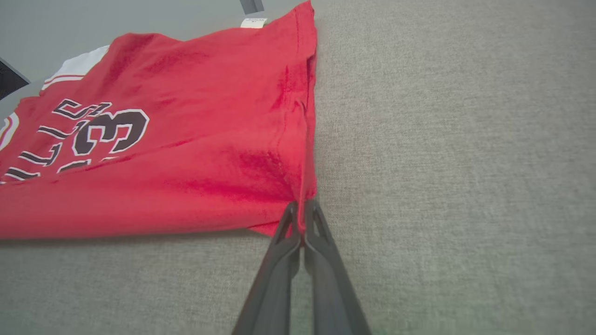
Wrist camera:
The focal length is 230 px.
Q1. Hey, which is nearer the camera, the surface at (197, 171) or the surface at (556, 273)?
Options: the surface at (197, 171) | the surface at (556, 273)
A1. the surface at (556, 273)

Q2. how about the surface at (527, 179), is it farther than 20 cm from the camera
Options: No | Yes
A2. No

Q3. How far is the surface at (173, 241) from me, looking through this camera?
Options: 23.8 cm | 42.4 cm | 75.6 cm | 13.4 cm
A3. 13.4 cm

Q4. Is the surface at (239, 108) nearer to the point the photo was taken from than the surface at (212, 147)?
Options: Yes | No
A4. No

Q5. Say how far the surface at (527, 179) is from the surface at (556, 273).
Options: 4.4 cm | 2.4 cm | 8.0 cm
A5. 4.4 cm

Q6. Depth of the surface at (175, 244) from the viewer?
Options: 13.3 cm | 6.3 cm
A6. 13.3 cm

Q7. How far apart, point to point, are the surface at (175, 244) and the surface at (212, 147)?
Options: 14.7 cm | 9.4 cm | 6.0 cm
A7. 6.0 cm

